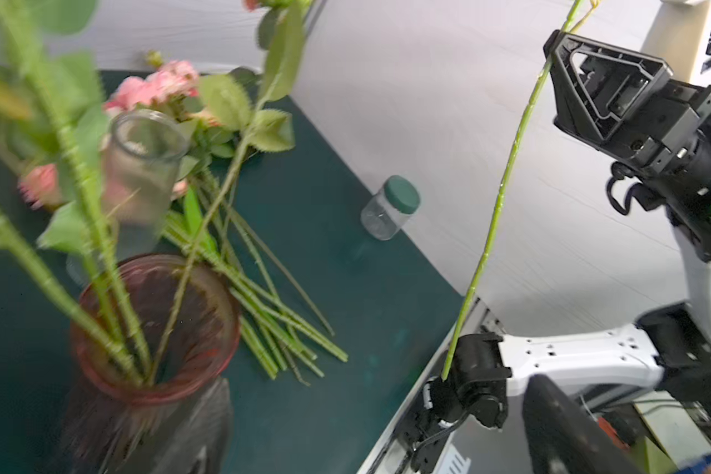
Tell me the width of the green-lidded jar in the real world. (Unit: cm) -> approximately 8.2 centimetres
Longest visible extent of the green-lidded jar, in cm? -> approximately 12.9 centimetres
